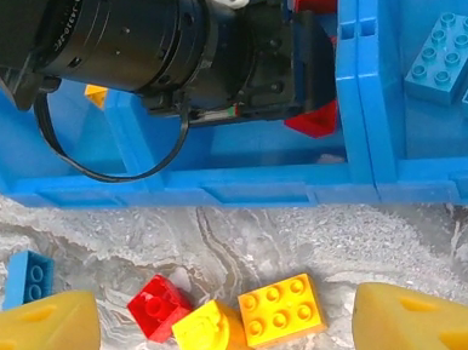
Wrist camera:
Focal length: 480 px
- If the arm must grab whichever item is horizontally nearer the right edge of the image, which does it take, the orange brick seen at (281, 309) or the red brick seen at (155, 305)?
Options: the orange brick | the red brick
- the orange brick
- In a frame centered on the red brick seen at (155, 305) with image x pointing right, is the x coordinate of the orange brick seen at (281, 309) negative or positive?
Options: negative | positive
- positive
